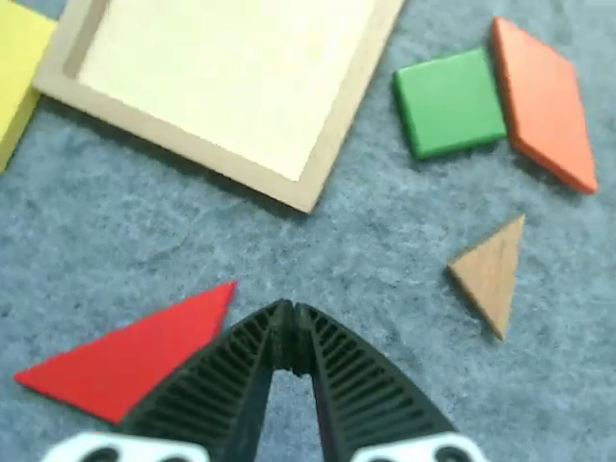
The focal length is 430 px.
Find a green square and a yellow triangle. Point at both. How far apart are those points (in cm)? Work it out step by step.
Green square: pixel (448, 95), depth ~ 17.1 cm
Yellow triangle: pixel (486, 269), depth ~ 16.7 cm
Gap across the image ~ 6.9 cm
Depth gap = 17.1 - 16.7 = 0.4 cm
Straight-line distance = sqrt(gap across the image**2 + depth gap**2) = sqrt(6.9**2 + 0.4**2) = 6.9 cm
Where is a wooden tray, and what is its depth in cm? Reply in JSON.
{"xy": [248, 87], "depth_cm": 17.9}
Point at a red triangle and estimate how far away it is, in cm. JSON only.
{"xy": [103, 375], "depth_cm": 17.4}
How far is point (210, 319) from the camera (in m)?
0.173
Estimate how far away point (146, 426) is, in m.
0.079
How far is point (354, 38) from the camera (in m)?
0.179
